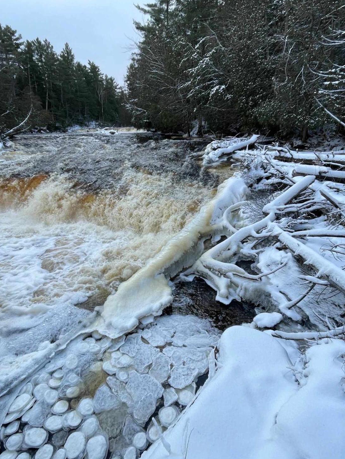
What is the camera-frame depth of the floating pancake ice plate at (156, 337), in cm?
290.6
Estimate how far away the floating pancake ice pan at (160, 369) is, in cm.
250.2
